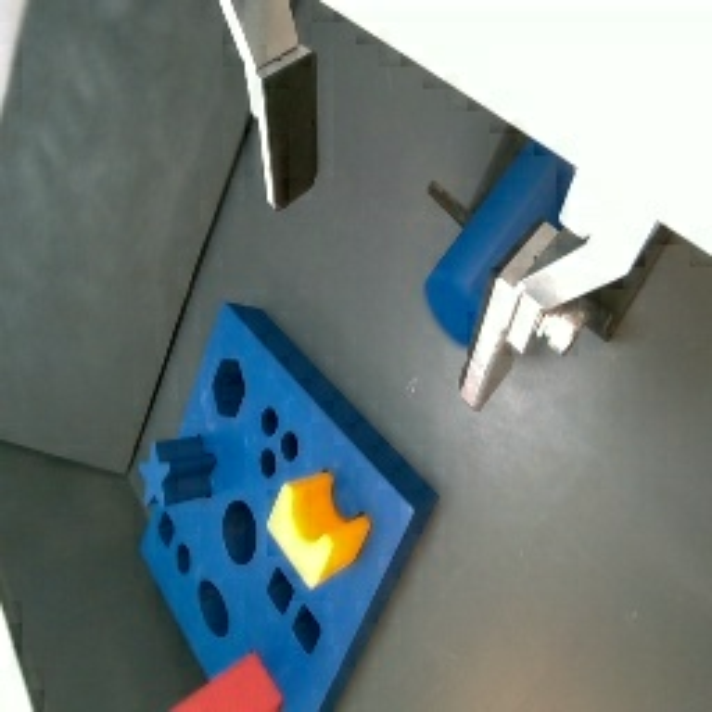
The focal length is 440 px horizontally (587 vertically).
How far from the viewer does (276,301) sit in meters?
0.437

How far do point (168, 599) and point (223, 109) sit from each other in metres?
0.379

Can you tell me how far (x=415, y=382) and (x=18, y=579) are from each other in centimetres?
42.6

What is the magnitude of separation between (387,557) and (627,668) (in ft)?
0.519

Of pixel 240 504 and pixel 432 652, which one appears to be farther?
pixel 240 504

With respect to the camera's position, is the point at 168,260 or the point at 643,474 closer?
the point at 643,474

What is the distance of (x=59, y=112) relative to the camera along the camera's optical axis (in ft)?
1.389

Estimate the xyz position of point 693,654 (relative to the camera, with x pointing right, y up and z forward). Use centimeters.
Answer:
(20.5, -13.1, 25.6)

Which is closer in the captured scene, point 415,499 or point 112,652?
point 415,499

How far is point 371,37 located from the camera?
0.388 meters

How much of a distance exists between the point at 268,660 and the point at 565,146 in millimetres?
380

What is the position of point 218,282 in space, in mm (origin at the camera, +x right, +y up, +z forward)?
(-143, 64, 483)

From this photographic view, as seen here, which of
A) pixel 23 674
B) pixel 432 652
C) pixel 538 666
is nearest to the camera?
pixel 538 666

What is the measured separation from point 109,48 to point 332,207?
0.245 meters

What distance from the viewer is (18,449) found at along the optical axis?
0.526m

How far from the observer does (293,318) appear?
42.5 cm

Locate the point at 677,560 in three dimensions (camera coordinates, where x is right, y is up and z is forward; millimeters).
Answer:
(200, -92, 262)

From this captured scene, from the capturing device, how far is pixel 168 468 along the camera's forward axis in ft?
1.196

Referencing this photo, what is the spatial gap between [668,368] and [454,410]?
5.45 inches

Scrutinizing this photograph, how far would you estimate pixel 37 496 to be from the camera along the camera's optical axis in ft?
1.633

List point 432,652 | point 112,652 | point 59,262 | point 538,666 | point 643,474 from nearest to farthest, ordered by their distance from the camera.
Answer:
point 643,474, point 538,666, point 432,652, point 112,652, point 59,262

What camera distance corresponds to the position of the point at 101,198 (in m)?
0.454

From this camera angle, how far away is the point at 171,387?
0.522m
